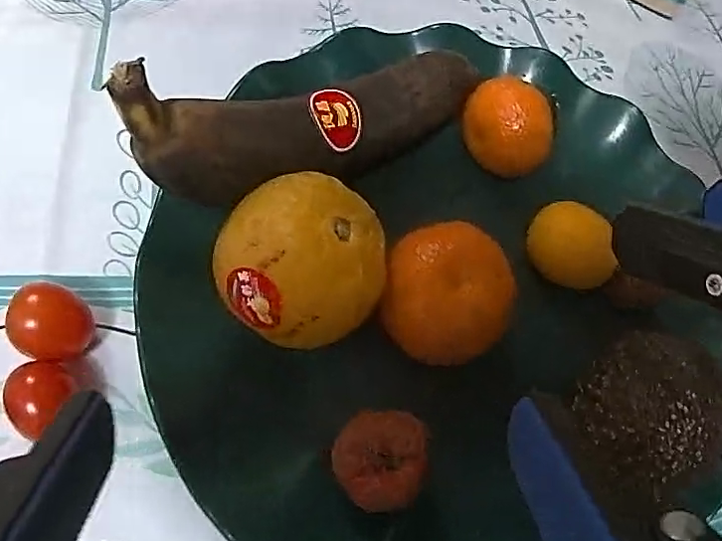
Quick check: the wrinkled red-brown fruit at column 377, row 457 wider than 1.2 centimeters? yes
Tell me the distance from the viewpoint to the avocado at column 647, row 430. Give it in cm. 15.2
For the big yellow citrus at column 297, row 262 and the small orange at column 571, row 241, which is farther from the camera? small orange
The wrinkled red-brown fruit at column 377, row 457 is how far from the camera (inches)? 6.6
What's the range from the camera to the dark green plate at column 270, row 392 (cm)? 19.3
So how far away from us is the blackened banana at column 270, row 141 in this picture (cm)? 19.2
